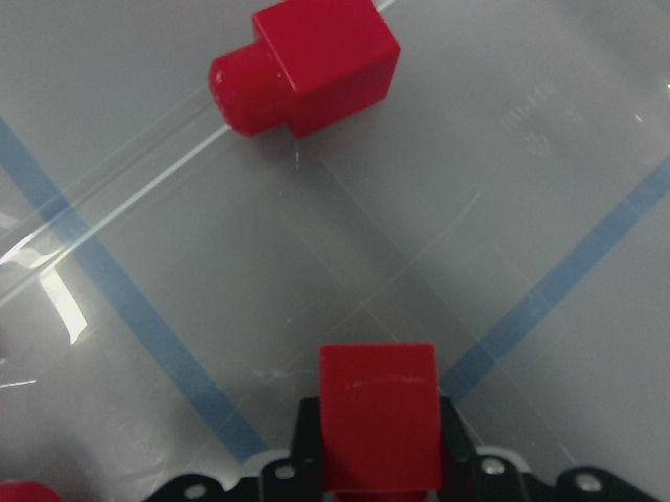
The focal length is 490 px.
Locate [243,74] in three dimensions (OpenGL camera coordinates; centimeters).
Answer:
(-2.9, 5.6, -15.2)

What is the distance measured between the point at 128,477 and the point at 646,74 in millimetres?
241

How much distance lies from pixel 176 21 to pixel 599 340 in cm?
19.5

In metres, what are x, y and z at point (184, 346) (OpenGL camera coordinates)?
(-0.051, -0.031, -0.160)

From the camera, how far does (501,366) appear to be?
16.7 centimetres

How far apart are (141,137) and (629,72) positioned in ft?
0.62

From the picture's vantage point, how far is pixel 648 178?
18.6cm

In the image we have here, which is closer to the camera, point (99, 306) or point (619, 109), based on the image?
point (99, 306)

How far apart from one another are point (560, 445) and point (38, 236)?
0.19 m

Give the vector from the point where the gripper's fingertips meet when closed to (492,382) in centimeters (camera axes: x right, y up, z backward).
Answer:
(4.0, 1.3, -0.6)

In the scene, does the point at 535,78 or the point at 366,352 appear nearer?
the point at 366,352

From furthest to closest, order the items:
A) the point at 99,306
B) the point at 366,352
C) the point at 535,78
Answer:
the point at 535,78, the point at 99,306, the point at 366,352

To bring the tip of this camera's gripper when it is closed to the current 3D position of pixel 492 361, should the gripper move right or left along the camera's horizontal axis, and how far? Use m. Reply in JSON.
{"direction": "right", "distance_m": 0.041}

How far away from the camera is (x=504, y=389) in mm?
166

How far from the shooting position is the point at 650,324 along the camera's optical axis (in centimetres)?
17.4

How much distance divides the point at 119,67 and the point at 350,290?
118 mm

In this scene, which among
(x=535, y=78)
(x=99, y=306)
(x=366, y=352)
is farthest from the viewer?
(x=535, y=78)

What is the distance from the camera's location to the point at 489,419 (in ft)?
0.54

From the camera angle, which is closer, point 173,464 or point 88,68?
point 173,464

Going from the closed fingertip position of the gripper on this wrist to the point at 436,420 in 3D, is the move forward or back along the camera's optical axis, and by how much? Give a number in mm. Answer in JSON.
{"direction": "back", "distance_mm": 29}

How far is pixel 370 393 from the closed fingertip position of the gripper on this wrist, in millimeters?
32

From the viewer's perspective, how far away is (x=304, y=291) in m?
0.17

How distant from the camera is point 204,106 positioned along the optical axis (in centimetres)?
17.6

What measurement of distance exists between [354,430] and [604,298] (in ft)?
0.35

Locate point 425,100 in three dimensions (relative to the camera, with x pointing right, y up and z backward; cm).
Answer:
(3.3, 5.8, -18.5)

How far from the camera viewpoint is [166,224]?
16.8cm

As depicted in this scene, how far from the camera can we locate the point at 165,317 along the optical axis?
6.37 inches
